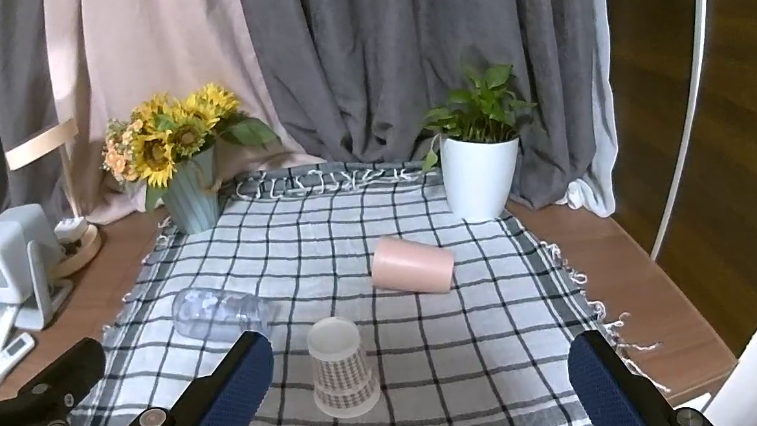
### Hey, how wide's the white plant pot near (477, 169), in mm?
Maybe 123 millimetres.

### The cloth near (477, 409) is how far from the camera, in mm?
Somewhere near 387 millimetres.

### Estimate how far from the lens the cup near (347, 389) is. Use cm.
Close to 36.7 centimetres.

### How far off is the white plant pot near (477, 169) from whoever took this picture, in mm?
Somewhere near 662 millimetres.

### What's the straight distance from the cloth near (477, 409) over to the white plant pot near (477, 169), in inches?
Estimated: 15.7 inches.

